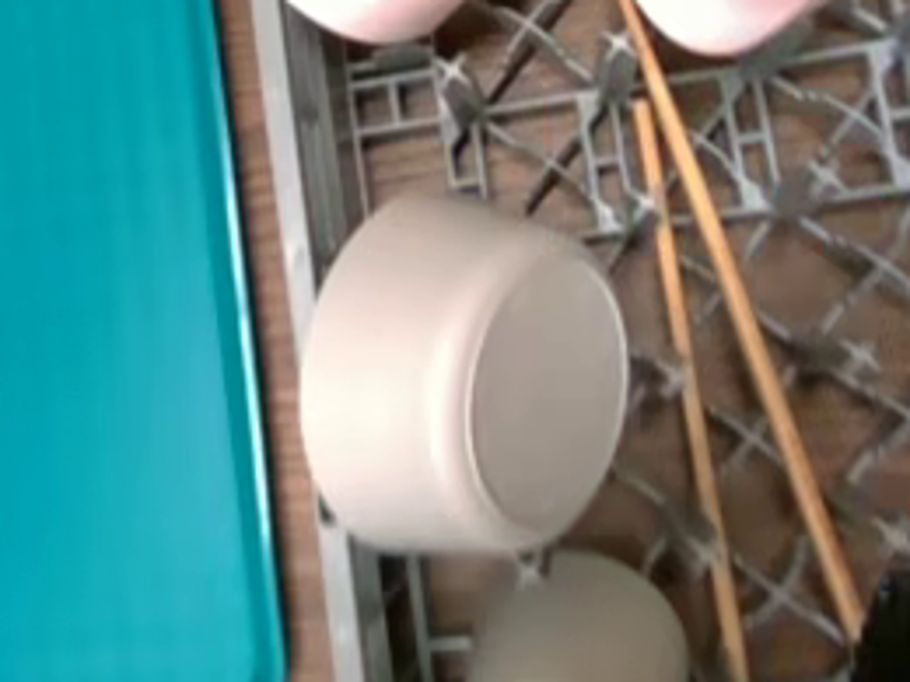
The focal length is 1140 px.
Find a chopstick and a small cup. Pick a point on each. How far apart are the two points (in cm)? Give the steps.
Chopstick: at (845, 592), depth ≈ 37.7 cm
Small cup: at (470, 347), depth ≈ 31.1 cm
Gap in the image plane ≈ 16.2 cm
Depth gap = 37.7 − 31.1 = 6.6 cm
Distance = √(gap in the image plane² + depth gap²) = √(16.2² + 6.6²) = 17.5 cm
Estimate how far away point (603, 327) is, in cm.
35.5
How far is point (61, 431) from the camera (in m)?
0.473
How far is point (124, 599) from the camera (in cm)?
46.0
